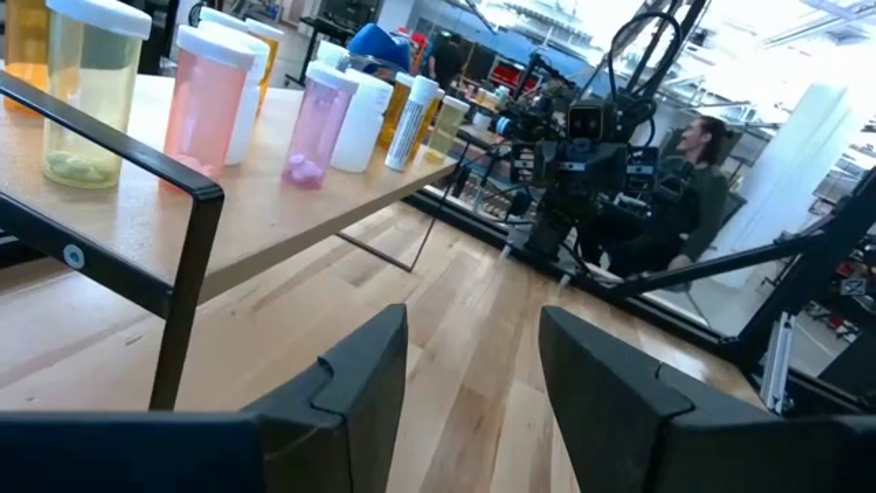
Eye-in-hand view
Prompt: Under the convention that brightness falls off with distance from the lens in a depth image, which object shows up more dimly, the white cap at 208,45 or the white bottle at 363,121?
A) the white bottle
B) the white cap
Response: A)

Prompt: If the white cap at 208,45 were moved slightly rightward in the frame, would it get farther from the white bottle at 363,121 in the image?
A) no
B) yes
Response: A)

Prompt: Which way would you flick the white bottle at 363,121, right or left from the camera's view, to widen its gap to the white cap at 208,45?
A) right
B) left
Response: A)

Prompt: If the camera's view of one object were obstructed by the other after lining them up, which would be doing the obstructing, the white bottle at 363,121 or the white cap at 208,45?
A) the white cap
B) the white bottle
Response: A)

